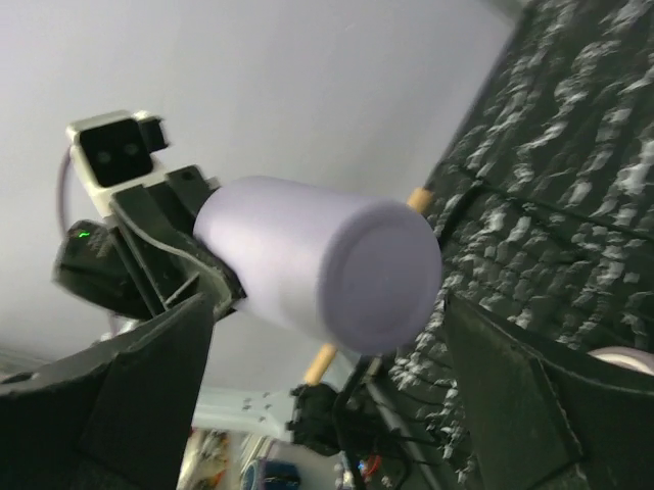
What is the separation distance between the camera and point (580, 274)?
430 mm

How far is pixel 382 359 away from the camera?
69.4 centimetres

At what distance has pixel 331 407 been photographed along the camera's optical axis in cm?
56.1

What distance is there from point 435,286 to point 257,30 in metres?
0.679

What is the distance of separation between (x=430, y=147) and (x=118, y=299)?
2.221ft

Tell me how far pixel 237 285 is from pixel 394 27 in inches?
28.14

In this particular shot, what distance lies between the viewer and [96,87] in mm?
661

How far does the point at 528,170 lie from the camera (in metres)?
0.563

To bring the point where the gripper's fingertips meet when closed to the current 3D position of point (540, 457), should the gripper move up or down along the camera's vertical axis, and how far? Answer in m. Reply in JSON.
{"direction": "down", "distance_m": 0.023}

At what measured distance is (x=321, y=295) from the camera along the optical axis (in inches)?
5.40

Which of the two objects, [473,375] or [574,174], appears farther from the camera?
[574,174]

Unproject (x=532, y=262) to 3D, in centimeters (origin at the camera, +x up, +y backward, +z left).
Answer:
(-1.7, -49.4, -25.0)

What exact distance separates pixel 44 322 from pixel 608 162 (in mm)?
959

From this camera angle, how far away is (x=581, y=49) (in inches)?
22.24

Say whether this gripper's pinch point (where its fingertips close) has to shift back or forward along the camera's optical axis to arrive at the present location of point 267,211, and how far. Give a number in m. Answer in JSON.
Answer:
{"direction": "forward", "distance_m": 0.030}

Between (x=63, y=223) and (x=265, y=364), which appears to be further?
(x=265, y=364)

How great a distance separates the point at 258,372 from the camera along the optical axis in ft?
2.942

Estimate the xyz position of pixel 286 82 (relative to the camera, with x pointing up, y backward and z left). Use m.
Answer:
(0.303, -0.723, 0.081)

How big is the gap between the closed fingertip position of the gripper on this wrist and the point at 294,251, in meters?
0.022

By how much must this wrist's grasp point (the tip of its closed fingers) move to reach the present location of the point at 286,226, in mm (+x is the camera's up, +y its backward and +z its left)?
(29, -14, 16)

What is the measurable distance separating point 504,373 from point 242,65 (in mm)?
726

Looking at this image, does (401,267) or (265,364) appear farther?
(265,364)

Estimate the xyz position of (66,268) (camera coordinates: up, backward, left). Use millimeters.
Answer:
(-15, -300, 200)

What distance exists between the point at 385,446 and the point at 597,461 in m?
0.576

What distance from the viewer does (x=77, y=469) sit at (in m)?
0.070

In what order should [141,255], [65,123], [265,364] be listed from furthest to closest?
[265,364]
[65,123]
[141,255]

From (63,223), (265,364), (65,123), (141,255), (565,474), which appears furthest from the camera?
(265,364)
